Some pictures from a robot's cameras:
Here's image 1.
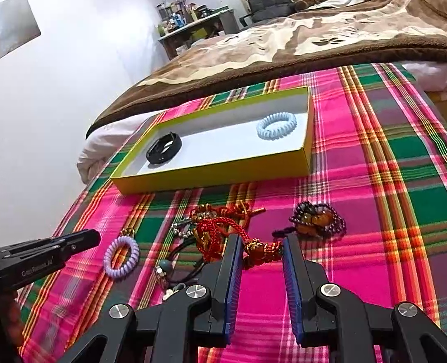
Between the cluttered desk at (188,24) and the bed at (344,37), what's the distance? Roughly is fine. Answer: 78 inches
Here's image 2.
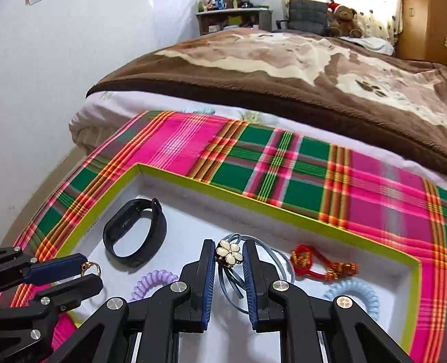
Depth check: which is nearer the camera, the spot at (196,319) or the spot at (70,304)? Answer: the spot at (196,319)
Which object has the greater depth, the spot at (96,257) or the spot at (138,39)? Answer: the spot at (138,39)
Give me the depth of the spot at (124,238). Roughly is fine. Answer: 7 inches
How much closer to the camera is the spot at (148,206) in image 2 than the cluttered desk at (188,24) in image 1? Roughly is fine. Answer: 81 inches
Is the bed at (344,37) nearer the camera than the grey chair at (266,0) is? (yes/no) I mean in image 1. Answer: yes
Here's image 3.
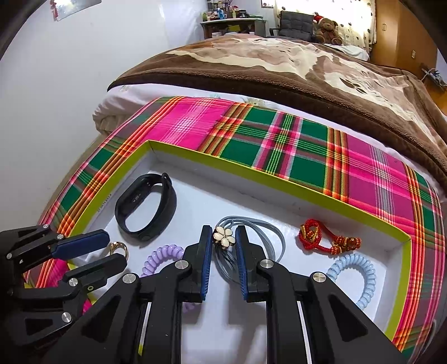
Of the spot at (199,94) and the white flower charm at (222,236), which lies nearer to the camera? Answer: the white flower charm at (222,236)
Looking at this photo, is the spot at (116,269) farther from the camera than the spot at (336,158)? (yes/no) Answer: no
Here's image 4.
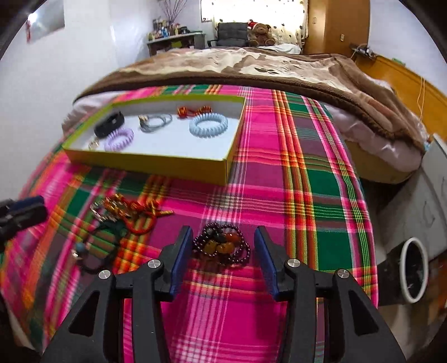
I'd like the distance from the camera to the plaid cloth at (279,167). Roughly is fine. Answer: 7 inches
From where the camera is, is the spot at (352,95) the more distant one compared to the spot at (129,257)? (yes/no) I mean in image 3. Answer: yes
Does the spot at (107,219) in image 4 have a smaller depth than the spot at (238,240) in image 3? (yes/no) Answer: no
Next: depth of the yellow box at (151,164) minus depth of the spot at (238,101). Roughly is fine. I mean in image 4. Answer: -3 inches
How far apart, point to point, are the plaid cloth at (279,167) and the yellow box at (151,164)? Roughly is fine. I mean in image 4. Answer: 5 inches
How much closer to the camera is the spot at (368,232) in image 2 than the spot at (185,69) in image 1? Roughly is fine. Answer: 34 inches
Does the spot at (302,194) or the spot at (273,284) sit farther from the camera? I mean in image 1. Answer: the spot at (302,194)
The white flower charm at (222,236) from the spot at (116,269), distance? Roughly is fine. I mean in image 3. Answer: 3 inches
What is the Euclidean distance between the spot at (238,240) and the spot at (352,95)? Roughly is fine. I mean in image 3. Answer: 23 inches
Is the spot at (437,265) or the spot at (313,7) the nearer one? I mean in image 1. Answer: the spot at (437,265)
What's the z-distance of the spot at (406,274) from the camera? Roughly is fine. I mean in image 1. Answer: 5 inches
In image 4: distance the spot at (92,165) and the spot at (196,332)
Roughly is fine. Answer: 10 inches
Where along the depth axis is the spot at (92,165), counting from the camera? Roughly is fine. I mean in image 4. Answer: 8 inches
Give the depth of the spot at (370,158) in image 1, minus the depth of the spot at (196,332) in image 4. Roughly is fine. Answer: 5 inches
